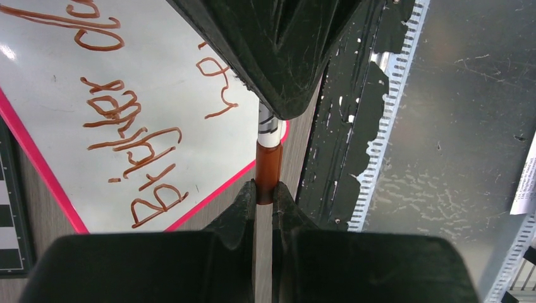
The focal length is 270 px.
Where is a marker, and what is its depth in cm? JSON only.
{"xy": [270, 124], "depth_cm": 11.1}
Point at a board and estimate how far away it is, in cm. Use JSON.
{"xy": [129, 108], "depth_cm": 21.1}
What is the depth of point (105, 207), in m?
0.20
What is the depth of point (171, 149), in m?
0.24
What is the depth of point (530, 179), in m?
0.51
